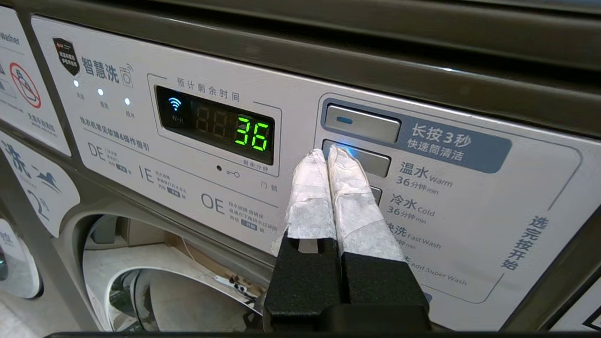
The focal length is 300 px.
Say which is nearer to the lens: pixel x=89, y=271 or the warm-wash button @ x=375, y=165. The warm-wash button @ x=375, y=165.
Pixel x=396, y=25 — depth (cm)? ~9.6 centimeters.
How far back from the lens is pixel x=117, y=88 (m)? ~0.171 meters.
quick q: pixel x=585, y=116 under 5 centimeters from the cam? No.
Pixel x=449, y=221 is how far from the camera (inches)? ~4.8 inches.
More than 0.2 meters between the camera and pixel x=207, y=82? No.
